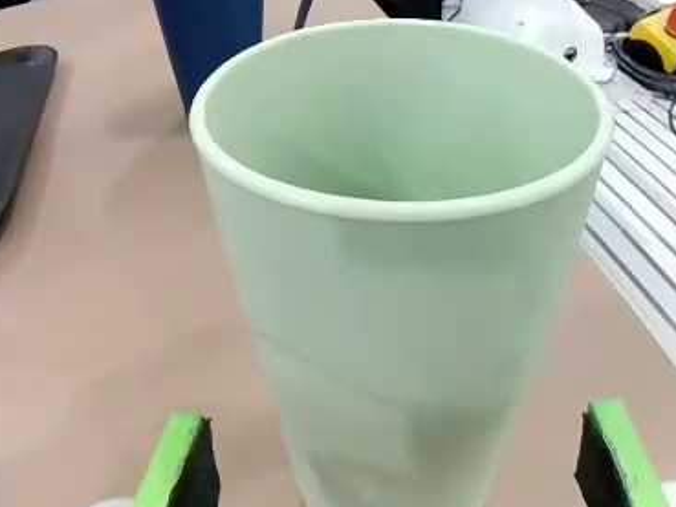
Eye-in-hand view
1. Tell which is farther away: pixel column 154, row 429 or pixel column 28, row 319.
pixel column 28, row 319
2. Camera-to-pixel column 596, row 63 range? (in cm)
75
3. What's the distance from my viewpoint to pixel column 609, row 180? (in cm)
63
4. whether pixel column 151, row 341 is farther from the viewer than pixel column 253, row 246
Yes.
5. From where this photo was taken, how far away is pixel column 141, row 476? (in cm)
24
